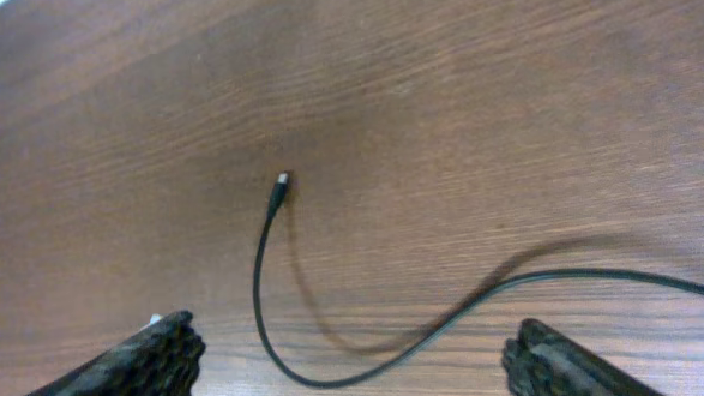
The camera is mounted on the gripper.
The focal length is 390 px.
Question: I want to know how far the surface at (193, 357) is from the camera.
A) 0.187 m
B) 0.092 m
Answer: B

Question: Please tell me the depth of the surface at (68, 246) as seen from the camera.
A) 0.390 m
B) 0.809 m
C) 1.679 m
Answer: A

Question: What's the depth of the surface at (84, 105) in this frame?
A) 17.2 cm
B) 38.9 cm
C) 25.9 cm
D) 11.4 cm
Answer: B

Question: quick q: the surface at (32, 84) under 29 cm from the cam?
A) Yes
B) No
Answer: B

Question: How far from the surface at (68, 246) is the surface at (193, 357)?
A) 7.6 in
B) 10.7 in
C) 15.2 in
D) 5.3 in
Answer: C

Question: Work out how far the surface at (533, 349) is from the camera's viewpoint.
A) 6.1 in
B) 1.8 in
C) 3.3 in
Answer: C

